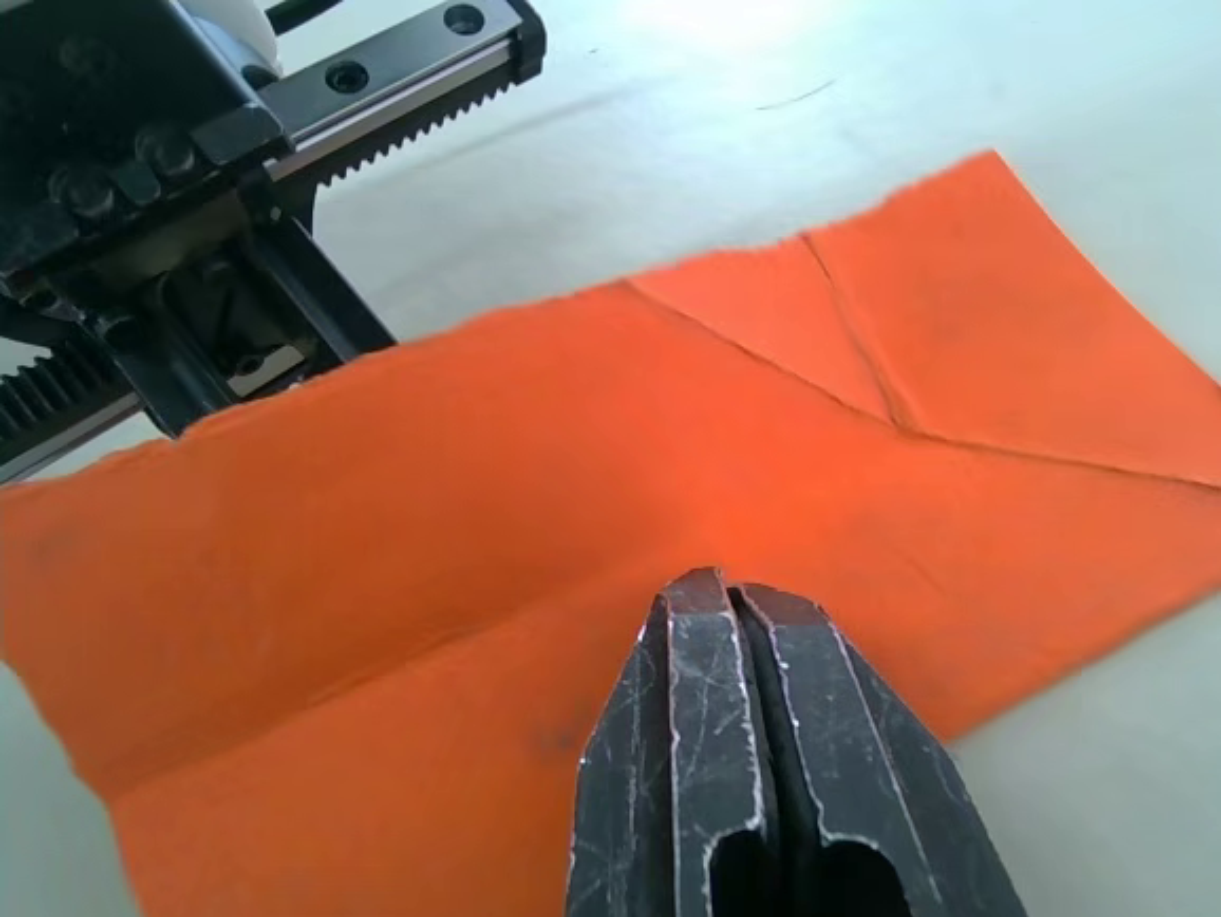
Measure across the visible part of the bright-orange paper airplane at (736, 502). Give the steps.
Physical span ≈ 16.0 cm
Edge pixels: (101, 795), (1141, 316)
Span in pixels = sqrt((1141 - 101)^2 + (795 - 316)^2) = 1145 px
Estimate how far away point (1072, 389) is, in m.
0.123
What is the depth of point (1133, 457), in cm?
11.5
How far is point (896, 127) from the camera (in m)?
0.170
